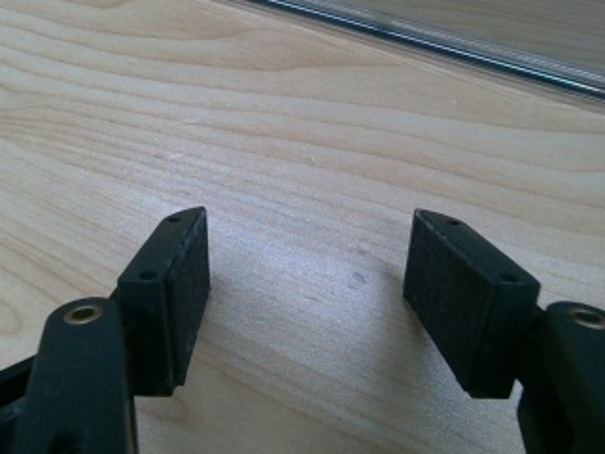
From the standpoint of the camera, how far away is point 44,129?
0.129m

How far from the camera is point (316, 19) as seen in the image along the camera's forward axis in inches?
6.46

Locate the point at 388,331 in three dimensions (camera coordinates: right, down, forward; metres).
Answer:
(0.021, 0.026, 0.104)

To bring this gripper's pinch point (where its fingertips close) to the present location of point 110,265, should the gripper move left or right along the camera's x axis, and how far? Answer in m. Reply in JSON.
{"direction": "left", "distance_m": 0.053}

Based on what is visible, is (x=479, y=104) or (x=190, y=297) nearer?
(x=190, y=297)

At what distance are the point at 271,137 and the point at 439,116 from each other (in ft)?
0.188

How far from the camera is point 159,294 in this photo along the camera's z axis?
0.063m

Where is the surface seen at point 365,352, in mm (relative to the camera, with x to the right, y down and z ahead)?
(15, 30, 101)

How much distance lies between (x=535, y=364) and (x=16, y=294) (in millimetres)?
116

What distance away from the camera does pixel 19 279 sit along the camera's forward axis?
0.104 m

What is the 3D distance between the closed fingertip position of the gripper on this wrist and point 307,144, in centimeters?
3.8

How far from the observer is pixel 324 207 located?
121 mm

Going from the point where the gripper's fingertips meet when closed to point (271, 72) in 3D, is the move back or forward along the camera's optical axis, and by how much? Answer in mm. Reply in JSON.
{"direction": "forward", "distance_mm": 35}

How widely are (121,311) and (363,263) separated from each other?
0.067 metres

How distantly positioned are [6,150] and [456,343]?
13.9 centimetres

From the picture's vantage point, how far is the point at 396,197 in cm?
12.4

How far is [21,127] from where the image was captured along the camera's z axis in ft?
0.423

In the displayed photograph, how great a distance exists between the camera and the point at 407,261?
108 mm

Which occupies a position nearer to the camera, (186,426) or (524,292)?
(524,292)

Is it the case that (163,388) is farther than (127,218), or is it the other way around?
(127,218)

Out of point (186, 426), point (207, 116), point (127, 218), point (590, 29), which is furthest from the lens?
point (590, 29)

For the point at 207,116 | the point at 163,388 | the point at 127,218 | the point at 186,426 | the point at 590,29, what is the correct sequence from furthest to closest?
the point at 590,29 → the point at 207,116 → the point at 127,218 → the point at 186,426 → the point at 163,388

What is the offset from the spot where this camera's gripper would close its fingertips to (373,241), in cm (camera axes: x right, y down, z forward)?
(1.8, -0.2, 0.3)

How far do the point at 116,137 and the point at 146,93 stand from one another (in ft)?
0.069

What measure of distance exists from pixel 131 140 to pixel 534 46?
15.3 centimetres

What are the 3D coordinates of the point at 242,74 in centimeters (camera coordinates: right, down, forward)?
(-2.2, -5.5, 14.6)

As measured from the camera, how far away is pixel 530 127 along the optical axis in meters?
0.141
